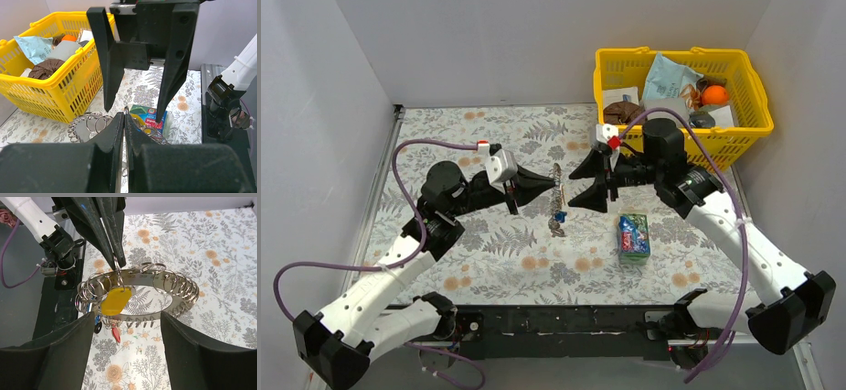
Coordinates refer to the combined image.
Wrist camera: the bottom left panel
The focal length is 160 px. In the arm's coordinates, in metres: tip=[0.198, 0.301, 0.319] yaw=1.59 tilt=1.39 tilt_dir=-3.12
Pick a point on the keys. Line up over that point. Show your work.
Keys: pixel (115, 300)
Where the gripper would land: (131, 359)
Error right in the picture: about -0.010 m
Error up in the picture: about 0.011 m
Picture right, in the arm's axes = (cos(yaw), sin(yaw)) = (cos(1.59), sin(1.59)) = (-0.019, 1.000)
Picture up, in the arm's axes = (-sin(yaw), cos(yaw)) = (-1.000, -0.019)
Move = error right * picture right + error up * picture up = -0.010 * (-0.019, 1.000) + 0.011 * (-1.000, -0.019) = (-0.011, -0.010) m
Target = tip + move = (0.198, 0.301) + (-0.011, -0.010) = (0.187, 0.291) m
Length of the move = sqrt((-0.011)^2 + (-0.010)^2) = 0.015 m
Already lined up (within 0.02 m)? 0.015 < 0.02, so yes
